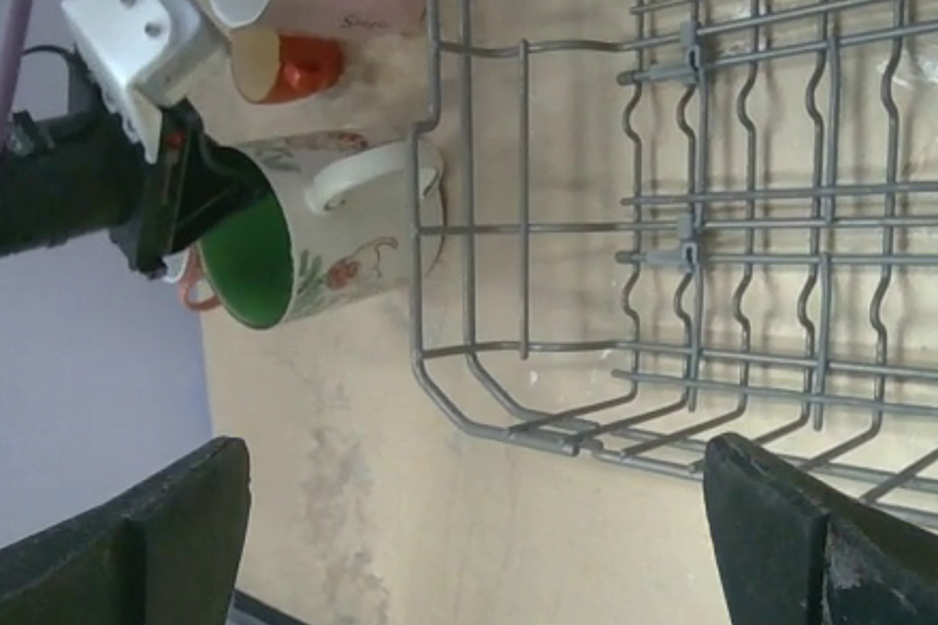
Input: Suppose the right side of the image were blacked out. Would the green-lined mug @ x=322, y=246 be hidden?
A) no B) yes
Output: A)
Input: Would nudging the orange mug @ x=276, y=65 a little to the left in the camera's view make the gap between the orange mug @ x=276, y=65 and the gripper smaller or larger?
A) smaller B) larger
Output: B)
